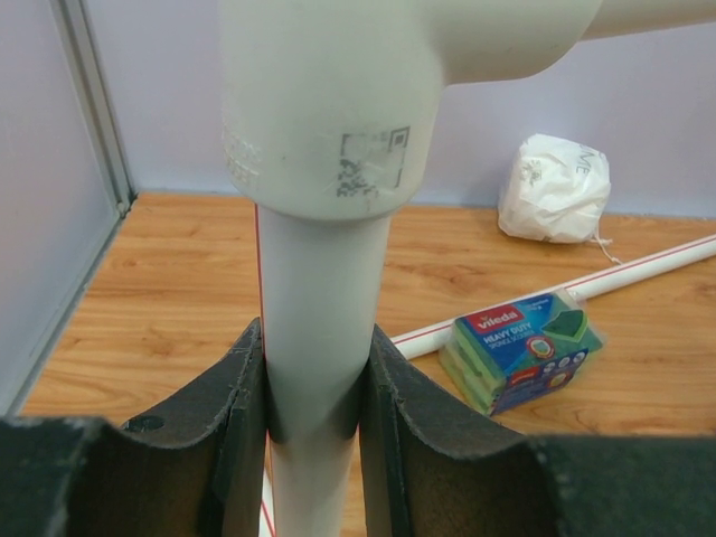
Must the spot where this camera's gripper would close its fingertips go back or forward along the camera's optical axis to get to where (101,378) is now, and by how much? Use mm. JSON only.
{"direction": "forward", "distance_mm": 294}

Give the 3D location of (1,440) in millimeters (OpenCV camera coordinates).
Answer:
(-25, 12, 32)

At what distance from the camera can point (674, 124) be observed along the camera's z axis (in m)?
0.665

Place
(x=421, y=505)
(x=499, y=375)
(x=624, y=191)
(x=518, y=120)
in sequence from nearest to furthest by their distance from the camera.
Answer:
(x=421, y=505), (x=499, y=375), (x=518, y=120), (x=624, y=191)

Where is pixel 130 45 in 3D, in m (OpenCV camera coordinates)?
(-0.277, -0.272, 0.569)

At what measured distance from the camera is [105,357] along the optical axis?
0.462 metres

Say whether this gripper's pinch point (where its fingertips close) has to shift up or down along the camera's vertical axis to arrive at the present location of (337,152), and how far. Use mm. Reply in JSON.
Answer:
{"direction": "up", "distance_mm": 35}

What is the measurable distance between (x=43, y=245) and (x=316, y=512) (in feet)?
1.686

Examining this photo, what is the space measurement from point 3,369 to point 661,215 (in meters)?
0.880

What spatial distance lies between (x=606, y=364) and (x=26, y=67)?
0.674 metres

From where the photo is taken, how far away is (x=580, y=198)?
0.584m

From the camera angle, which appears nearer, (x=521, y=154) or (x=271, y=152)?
(x=271, y=152)

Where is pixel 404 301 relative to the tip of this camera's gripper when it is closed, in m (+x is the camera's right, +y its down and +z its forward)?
(0.065, 0.018, 0.408)

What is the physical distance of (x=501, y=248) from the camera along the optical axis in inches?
25.25

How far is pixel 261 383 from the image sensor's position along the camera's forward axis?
105 millimetres

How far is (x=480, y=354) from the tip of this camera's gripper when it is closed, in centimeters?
31.0

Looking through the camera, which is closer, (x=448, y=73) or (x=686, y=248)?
(x=448, y=73)

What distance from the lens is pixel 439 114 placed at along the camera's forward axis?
0.628 metres

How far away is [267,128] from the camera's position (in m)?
0.065

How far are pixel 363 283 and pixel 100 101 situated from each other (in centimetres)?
64.5

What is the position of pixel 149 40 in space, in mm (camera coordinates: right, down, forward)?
(-253, -276, 568)

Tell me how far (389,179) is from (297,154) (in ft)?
0.046

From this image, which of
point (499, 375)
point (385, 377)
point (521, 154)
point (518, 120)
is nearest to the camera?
point (385, 377)

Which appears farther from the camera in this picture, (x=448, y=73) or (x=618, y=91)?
(x=618, y=91)

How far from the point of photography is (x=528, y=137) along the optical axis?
671 millimetres

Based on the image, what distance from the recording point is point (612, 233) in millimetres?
688
